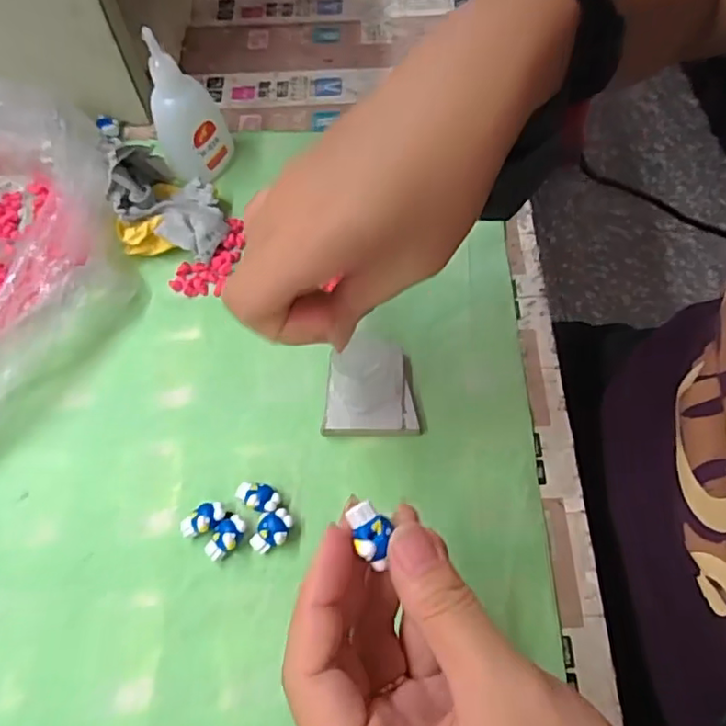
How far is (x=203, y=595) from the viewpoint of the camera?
0.277 metres

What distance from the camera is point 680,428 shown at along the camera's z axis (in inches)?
10.40

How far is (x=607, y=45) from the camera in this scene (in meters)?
0.245

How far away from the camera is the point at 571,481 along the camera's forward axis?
0.295 metres

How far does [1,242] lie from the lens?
366mm

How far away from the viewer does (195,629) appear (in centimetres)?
27.0

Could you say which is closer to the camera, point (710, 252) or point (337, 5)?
point (337, 5)

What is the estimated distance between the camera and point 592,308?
1.151m

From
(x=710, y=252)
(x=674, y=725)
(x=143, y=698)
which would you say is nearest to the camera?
(x=143, y=698)

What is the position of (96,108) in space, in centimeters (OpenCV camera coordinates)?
(-18.6, -17.7, 41.4)

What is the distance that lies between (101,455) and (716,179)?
1374 mm

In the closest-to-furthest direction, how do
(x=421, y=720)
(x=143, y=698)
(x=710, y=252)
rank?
1. (x=421, y=720)
2. (x=143, y=698)
3. (x=710, y=252)

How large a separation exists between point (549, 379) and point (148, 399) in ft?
0.715

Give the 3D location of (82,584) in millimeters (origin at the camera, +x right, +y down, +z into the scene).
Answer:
(-132, 104, 279)

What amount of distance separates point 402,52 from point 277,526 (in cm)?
36.5

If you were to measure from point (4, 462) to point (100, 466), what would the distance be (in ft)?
0.165

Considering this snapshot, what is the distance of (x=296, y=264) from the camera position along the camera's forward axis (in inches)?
7.98

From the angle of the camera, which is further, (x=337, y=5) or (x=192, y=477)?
(x=337, y=5)

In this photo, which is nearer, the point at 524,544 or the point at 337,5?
the point at 524,544

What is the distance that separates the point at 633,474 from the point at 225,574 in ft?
0.812

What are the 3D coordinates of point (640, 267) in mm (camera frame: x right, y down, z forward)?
(547, -187, 1171)

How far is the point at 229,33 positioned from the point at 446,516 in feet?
1.331

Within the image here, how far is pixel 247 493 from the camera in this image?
0.288 meters
